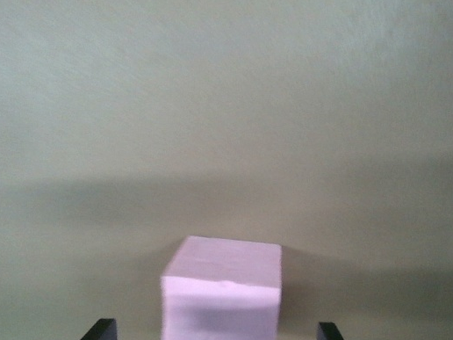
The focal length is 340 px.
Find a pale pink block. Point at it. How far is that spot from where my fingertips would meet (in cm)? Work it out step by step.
Where the fingertips would meet: at (217, 339), depth ≈ 16.4 cm
Pale pink block: at (221, 284), depth ≈ 17.3 cm
Ahead = object depth − fingertip depth = 17.3 − 16.4 = 0.9 cm
Right of the fingertips ≈ 0.2 cm
Down from the fingertips ≈ -2.5 cm
Straight-line distance = √(ahead² + right² + down²) = √(0.9² + 0.2² + (-2.5)²) = 2.7 cm
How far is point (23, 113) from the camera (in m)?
0.218
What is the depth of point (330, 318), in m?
0.236
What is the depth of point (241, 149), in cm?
21.1
